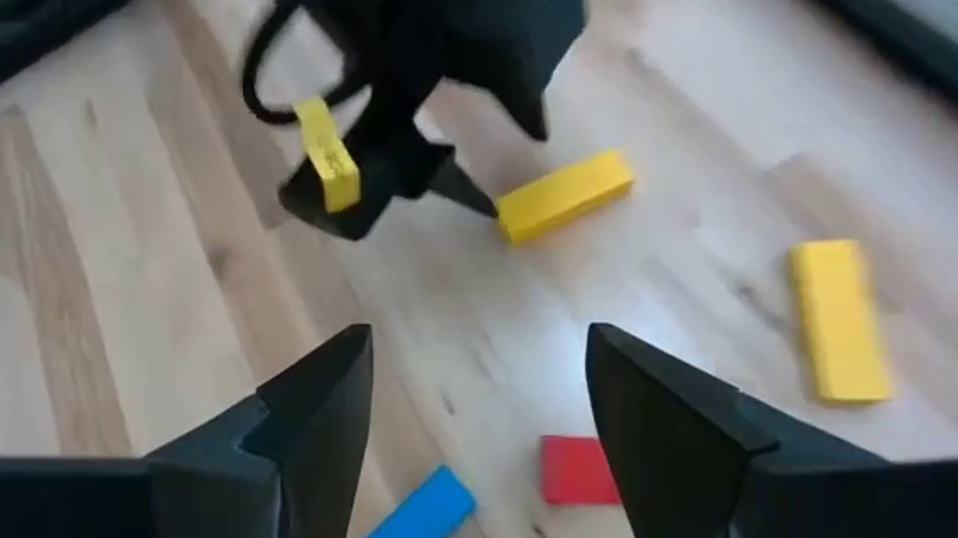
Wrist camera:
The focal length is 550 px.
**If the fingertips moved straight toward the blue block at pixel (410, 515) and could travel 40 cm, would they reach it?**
yep

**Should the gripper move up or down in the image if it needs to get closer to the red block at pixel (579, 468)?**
down

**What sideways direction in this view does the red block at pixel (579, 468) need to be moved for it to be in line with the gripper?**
left

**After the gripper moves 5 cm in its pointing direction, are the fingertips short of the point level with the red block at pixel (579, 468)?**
yep

